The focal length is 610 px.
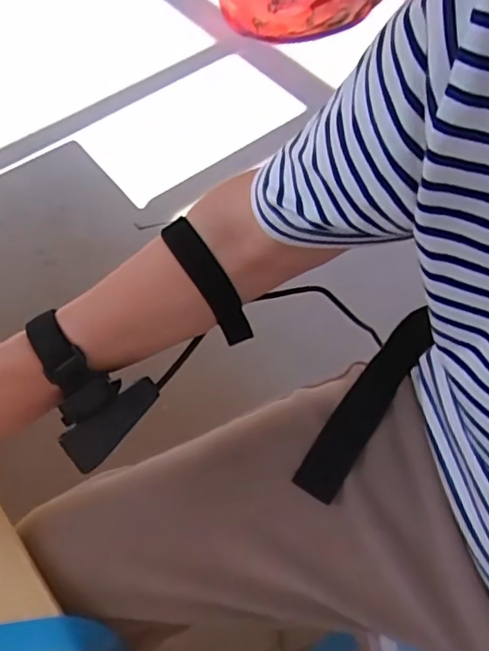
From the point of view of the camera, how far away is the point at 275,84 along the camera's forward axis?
1516 millimetres

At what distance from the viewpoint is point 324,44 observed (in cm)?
148.7

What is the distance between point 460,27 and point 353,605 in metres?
0.384

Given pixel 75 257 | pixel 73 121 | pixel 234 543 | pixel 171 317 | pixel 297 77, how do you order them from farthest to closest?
pixel 297 77 → pixel 73 121 → pixel 75 257 → pixel 234 543 → pixel 171 317

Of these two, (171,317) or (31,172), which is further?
(31,172)

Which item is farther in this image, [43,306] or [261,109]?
[261,109]

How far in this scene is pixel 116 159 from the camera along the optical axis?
58.52 inches

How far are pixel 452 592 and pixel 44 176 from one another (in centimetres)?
114.8

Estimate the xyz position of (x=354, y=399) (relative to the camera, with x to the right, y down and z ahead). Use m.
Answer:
(0.083, 0.056, 0.464)

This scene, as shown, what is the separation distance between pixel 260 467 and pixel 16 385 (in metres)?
0.187

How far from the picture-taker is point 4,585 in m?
0.425

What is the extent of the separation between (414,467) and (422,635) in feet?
0.375

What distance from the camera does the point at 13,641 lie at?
40.5 cm

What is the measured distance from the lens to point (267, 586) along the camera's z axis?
1.473 feet

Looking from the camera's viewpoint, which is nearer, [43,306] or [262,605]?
[262,605]

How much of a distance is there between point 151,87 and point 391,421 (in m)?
1.185

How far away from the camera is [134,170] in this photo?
1.543 m

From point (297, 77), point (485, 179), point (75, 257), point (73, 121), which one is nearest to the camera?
point (485, 179)

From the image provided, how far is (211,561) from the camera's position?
1.451ft

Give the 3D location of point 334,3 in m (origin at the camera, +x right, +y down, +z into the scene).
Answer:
(0.213, -0.769, 1.431)

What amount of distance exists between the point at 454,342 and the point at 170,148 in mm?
1370

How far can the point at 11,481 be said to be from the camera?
612 millimetres

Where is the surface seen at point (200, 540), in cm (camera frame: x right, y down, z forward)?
(-3.2, 15.5, 44.0)
